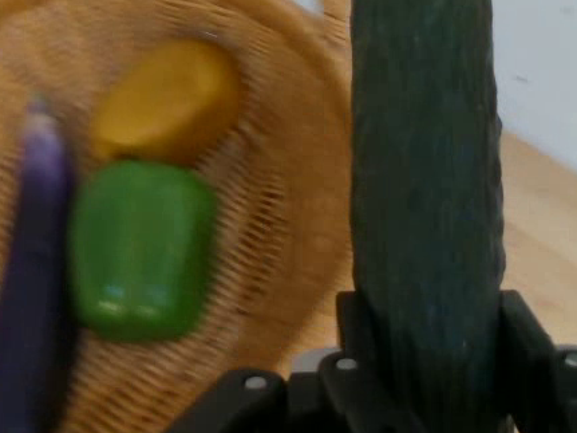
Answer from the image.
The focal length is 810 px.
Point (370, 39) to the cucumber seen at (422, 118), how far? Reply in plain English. In the real scene, point (370, 39) and the cucumber seen at (422, 118) are separated by 1.8cm, point to point.
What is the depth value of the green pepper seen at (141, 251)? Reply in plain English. The distance from the camera to the green pepper seen at (141, 251) comes out to 36.4cm.
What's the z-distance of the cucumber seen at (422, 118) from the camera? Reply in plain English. The distance between the lens and the cucumber seen at (422, 118) is 15.1cm.
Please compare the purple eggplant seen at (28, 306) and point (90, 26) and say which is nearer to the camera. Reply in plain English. Comparing the purple eggplant seen at (28, 306) with point (90, 26), the nearer to the camera is the purple eggplant seen at (28, 306).
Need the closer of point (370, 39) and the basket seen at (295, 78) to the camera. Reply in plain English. In the comparison between point (370, 39) and the basket seen at (295, 78), the closer to the camera is point (370, 39).
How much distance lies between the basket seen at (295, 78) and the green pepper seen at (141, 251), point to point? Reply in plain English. Between the basket seen at (295, 78) and the green pepper seen at (141, 251), the distance is 12.0cm.
